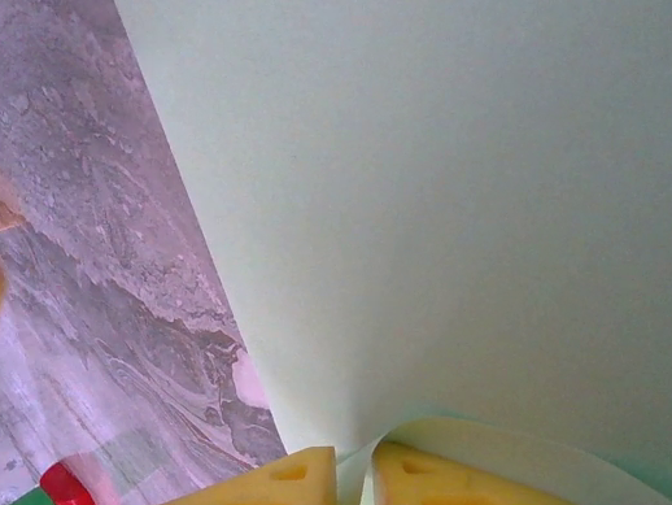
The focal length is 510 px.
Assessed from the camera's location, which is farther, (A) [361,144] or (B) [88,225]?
(B) [88,225]

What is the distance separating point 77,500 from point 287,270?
0.36m

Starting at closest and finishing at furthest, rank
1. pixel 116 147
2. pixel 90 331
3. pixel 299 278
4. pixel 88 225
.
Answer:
pixel 299 278 < pixel 116 147 < pixel 88 225 < pixel 90 331

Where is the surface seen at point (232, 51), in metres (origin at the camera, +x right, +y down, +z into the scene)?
(-0.015, -0.030, 0.077)

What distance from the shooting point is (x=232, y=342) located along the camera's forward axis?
0.375 feet

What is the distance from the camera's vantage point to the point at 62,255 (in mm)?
175

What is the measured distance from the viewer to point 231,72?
0.08m

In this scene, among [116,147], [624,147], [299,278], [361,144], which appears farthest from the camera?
[116,147]

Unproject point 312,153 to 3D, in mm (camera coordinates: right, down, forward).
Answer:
(-3, -14, 74)

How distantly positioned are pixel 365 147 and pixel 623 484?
0.05 m

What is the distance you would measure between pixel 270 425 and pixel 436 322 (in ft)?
0.21

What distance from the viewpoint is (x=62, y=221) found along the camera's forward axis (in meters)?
0.16

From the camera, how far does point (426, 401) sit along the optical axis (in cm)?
7.7

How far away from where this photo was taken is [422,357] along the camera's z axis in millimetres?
74

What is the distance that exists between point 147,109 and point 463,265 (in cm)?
7.1

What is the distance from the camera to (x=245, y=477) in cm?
7.6

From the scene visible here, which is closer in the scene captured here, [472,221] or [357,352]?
[472,221]

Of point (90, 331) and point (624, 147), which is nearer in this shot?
point (624, 147)

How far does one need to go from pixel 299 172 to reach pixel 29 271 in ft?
0.61

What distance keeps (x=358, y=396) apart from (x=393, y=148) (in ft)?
0.15

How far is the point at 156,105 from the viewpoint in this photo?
0.10 metres

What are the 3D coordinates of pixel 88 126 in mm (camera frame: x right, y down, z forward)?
(-58, -29, 121)

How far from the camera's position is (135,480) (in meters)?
0.24
